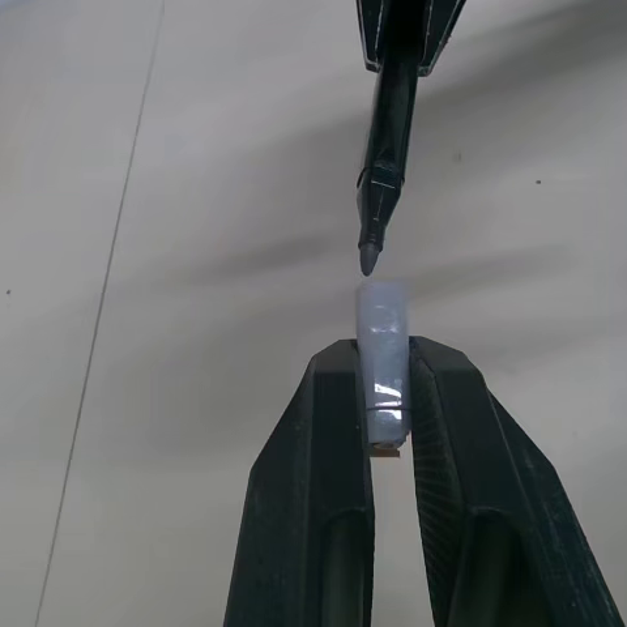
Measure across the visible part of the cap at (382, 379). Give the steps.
True size ≈ 3.2 cm
Edges: (382, 281), (382, 450)
Apparent size = 450 − 281 = 169 px
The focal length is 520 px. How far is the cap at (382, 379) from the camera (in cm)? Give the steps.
Depth = focal length × true size / apparent size = 520 × 3.2 / 169 = 9.8 cm
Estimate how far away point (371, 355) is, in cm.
9.2
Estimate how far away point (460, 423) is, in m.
0.07
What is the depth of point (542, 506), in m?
0.06
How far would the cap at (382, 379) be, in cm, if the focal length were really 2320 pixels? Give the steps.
Depth = focal length × true size / apparent size = 2320 × 3.2 / 169 = 43.9 cm
